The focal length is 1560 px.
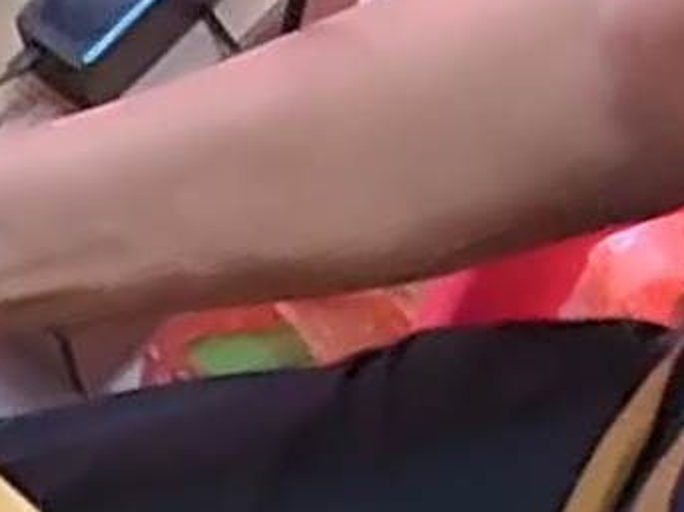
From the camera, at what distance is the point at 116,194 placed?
1.423 feet

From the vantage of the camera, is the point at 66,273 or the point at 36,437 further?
the point at 36,437

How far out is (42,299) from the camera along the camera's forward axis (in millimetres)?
442

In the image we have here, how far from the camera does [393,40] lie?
451 mm

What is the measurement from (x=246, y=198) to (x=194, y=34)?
0.45 m

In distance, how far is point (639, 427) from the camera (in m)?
0.52

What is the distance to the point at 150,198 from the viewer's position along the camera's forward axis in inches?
17.14

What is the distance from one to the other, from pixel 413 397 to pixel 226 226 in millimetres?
170

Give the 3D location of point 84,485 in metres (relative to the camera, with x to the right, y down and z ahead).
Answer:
(-0.092, 0.082, 0.554)

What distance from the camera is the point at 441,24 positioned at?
449mm

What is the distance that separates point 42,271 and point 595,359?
233mm

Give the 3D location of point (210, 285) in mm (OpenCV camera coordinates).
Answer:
(-39, 9, 457)

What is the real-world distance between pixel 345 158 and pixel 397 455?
162mm

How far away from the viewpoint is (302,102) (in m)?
0.44

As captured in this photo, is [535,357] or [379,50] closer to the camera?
[379,50]

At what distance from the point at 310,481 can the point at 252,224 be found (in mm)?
152

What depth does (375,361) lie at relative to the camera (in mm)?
604

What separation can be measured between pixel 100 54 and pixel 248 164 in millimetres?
396

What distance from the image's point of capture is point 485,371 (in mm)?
589

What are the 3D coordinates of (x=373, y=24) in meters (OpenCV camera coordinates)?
(0.009, -0.067, 0.456)

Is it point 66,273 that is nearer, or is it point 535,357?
point 66,273
